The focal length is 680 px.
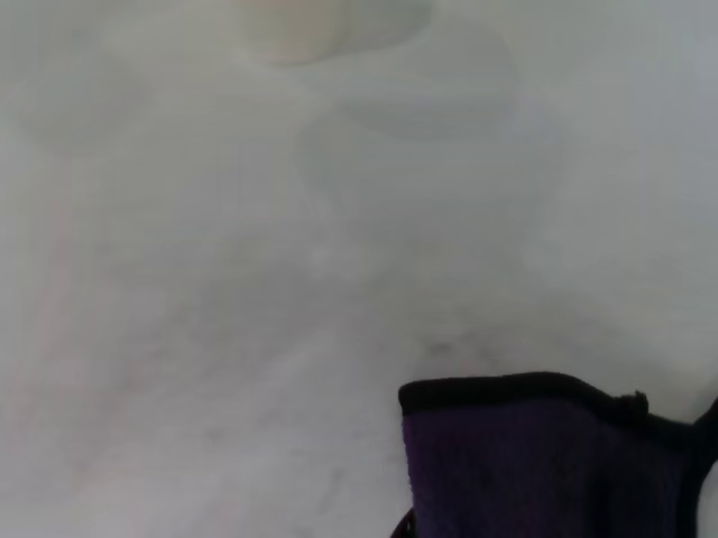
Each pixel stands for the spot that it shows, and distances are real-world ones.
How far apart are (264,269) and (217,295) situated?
0.019m

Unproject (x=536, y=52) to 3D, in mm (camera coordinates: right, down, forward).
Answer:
(73, -94, 294)

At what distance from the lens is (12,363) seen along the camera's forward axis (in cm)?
23.3

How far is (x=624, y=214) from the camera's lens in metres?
0.256

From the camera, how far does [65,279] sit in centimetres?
24.7

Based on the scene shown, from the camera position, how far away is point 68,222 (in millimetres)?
258

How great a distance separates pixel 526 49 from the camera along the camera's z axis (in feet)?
0.967

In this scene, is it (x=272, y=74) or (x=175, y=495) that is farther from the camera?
(x=272, y=74)

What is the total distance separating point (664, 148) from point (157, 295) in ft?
0.662

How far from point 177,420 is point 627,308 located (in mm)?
157

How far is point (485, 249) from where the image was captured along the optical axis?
0.820 ft

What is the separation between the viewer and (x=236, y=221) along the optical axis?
0.257 metres

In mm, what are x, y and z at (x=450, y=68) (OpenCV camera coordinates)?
(36, -86, 290)

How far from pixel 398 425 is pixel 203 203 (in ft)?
0.370

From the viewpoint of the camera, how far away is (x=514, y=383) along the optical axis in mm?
220

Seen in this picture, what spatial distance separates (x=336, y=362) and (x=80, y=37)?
19.0cm

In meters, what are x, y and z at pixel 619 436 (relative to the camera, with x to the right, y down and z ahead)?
(0.079, 0.052, 0.213)

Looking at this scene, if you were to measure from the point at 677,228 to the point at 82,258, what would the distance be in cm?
21.9

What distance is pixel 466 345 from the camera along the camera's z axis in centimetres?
23.3
